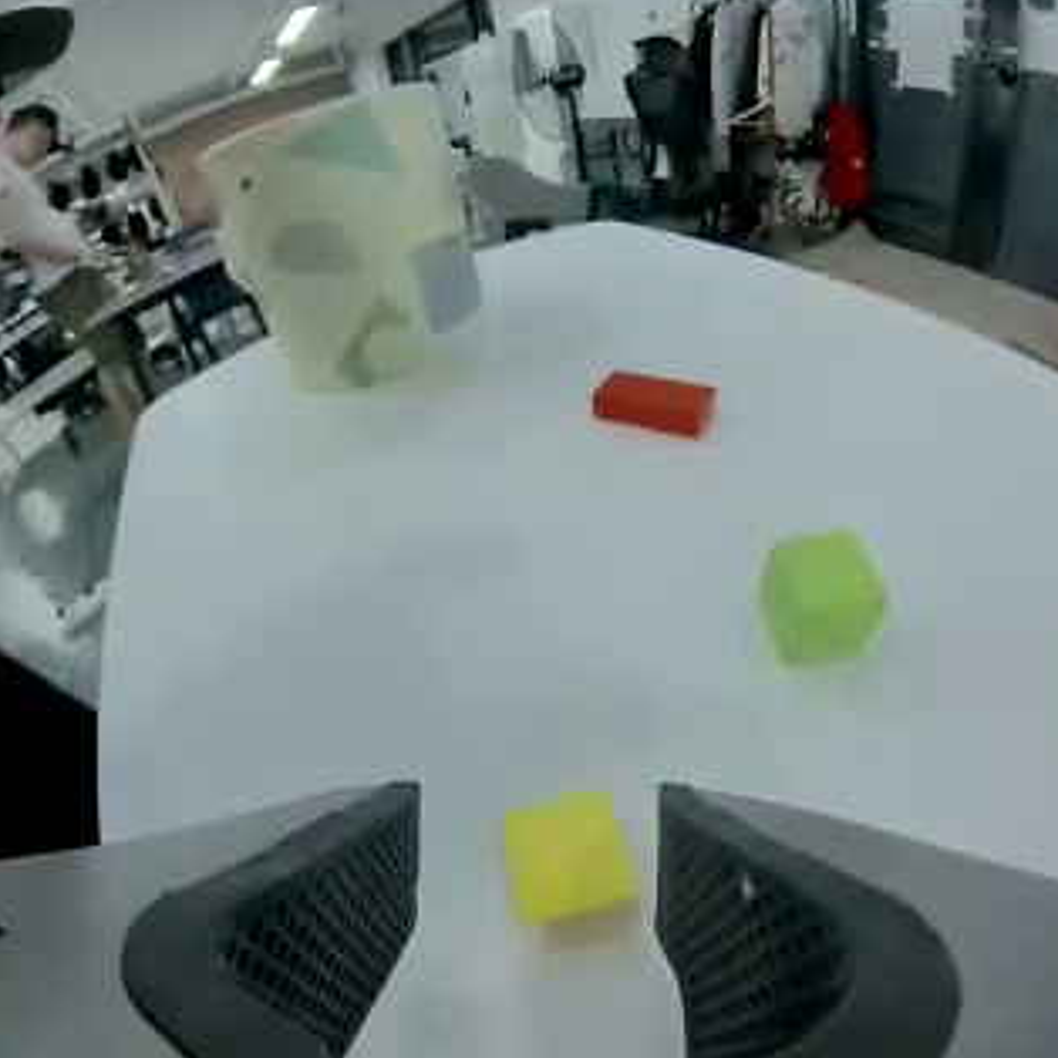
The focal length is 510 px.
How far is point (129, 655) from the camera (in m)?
0.22
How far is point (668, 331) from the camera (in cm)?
34.5
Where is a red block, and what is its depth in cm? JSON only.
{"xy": [651, 402], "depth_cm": 25.9}
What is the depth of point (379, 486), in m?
0.27
